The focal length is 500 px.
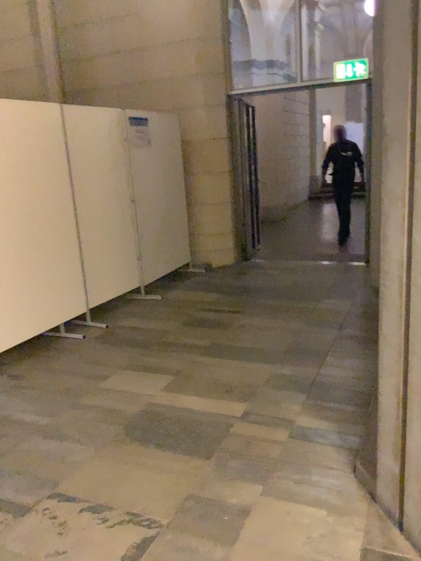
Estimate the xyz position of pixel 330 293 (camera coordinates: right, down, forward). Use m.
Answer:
(1.18, 0.13, 4.90)

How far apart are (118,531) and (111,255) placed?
3.25m

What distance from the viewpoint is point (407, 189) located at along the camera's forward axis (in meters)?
1.62

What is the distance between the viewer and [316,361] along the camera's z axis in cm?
343

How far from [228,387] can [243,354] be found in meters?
0.52

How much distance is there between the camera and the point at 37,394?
126 inches

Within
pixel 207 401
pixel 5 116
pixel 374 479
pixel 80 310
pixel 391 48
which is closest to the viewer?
pixel 391 48

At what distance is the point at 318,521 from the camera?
1.98 m

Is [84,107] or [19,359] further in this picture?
[84,107]

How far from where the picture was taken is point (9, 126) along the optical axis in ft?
11.9

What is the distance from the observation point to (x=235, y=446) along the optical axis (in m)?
2.52

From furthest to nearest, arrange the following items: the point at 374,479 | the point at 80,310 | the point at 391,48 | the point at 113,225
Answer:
the point at 113,225
the point at 80,310
the point at 374,479
the point at 391,48

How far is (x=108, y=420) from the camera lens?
9.32 ft

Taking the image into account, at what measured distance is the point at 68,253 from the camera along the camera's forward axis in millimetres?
4321

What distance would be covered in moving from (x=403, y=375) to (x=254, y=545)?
0.84m

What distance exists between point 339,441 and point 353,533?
623mm

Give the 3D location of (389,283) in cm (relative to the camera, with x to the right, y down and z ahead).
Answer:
(63, 1, 176)

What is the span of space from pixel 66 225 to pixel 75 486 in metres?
2.52

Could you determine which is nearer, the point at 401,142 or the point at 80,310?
the point at 401,142

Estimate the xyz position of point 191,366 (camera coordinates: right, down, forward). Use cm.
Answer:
(-14, 61, 350)

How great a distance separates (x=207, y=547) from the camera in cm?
188

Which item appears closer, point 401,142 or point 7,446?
point 401,142

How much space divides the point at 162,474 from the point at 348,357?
168cm
